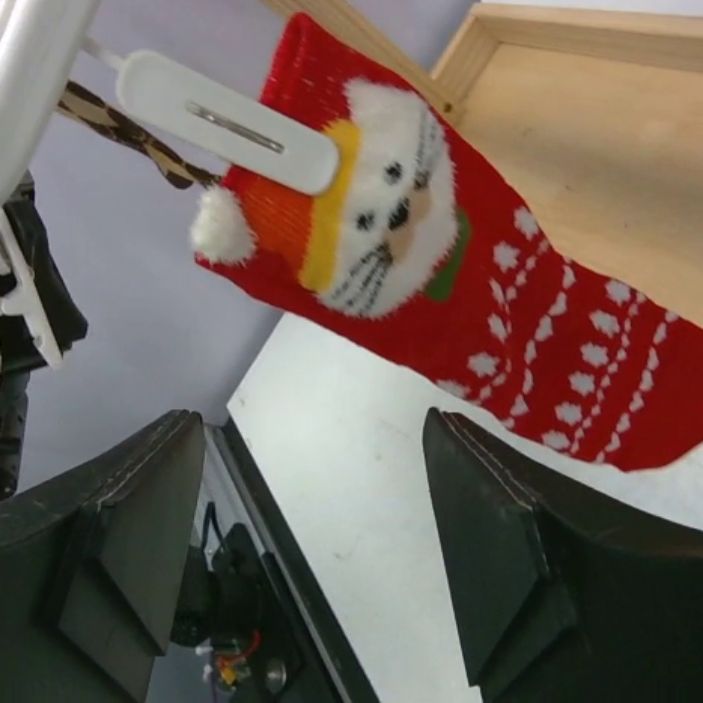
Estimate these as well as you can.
Prompt: Suppose the picture is mirrored top-to-bottom. Is the white clip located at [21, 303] then to the right or left of the red sock located at [419, 258]? Answer in JSON.
Response: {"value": "left"}

Prompt: If the red sock located at [419, 258] and the white clip exchange spots in this image, where does the red sock located at [419, 258] sit relative to the white clip, right or left? Answer in JSON.
Response: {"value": "left"}

